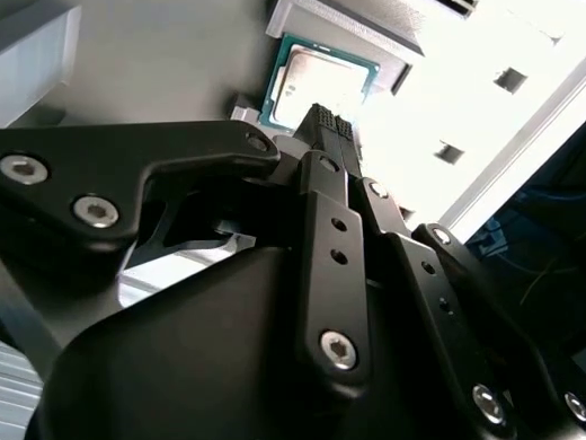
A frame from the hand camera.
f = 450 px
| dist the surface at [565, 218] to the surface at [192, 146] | 52.7 inches |
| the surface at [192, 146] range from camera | 4.1 inches |
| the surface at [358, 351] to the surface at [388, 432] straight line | 0.5 inches |
